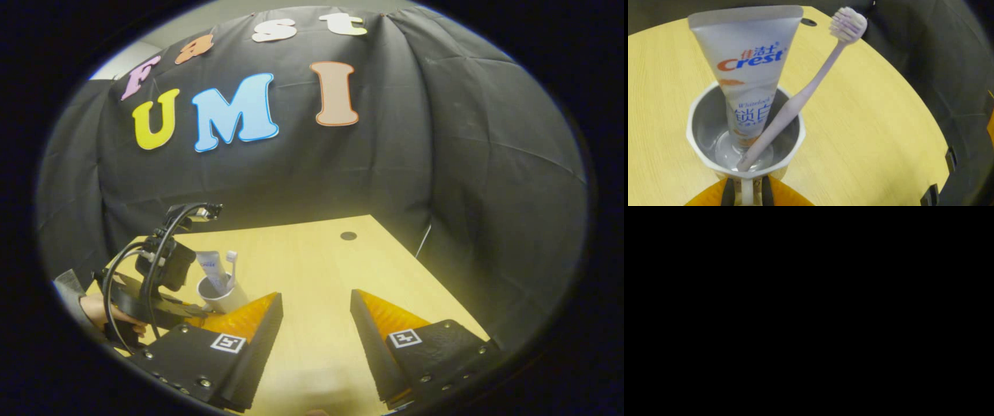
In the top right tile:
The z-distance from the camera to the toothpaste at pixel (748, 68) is 65 millimeters.
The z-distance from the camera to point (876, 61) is 474 millimeters.
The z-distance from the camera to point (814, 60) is 364 millimeters.
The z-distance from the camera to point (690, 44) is 276 millimeters.
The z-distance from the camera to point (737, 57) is 58 millimeters.
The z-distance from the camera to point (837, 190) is 210 millimeters.
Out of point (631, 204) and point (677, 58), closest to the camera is point (631, 204).
